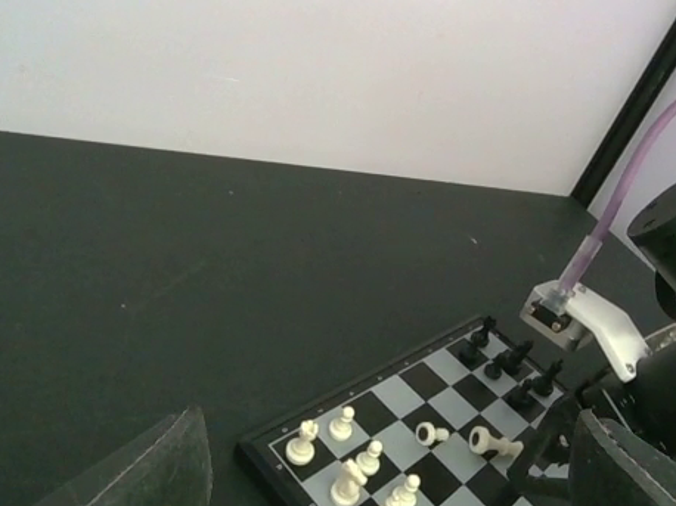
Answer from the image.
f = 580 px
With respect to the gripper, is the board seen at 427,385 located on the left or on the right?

right

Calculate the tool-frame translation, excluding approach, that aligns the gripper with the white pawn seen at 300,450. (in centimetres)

5.9 cm to the left; 19.7 cm down

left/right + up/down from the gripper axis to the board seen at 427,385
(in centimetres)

2.5 cm to the right; 22.5 cm down

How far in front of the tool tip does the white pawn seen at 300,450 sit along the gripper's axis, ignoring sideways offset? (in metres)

about 0.197 m

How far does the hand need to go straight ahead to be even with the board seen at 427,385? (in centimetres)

about 29.6 cm

